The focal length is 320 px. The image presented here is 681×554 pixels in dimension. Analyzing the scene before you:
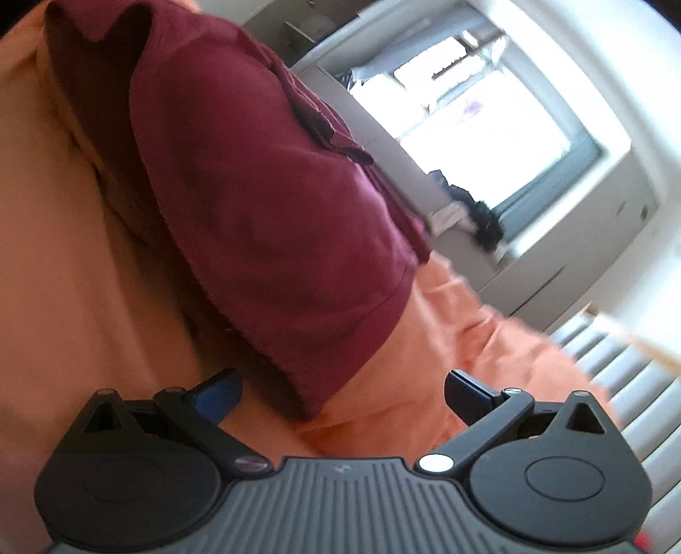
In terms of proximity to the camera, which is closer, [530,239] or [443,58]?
[530,239]

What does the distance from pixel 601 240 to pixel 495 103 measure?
158.8 centimetres

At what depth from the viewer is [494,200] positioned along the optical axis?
7.832 ft

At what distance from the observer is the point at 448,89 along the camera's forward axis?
6.966ft

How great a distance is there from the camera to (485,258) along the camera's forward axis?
1806 mm

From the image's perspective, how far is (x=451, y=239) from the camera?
1.802 m

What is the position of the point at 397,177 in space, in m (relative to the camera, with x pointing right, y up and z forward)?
(0.321, 0.721, 1.803)

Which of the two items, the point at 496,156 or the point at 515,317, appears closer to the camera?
the point at 515,317

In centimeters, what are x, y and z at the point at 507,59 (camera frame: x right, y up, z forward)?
(141.9, 205.7, 188.5)

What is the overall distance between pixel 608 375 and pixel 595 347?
0.204 m

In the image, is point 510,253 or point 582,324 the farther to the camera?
point 510,253

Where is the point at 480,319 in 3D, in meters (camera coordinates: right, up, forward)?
(0.201, -0.034, 0.437)

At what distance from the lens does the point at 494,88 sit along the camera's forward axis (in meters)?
2.226

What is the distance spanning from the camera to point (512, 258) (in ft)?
6.126

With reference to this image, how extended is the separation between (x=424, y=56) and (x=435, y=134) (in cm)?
76.0

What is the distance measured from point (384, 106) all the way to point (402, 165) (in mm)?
969

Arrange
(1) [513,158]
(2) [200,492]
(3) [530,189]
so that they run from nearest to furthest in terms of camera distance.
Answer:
1. (2) [200,492]
2. (3) [530,189]
3. (1) [513,158]

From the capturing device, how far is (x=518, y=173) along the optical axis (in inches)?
93.36

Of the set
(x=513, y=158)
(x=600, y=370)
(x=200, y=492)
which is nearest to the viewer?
(x=200, y=492)

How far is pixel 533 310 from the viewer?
183.1 cm

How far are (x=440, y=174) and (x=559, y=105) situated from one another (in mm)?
1544

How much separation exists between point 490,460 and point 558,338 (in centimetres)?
161.3

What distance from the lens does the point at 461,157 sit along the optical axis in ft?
7.963
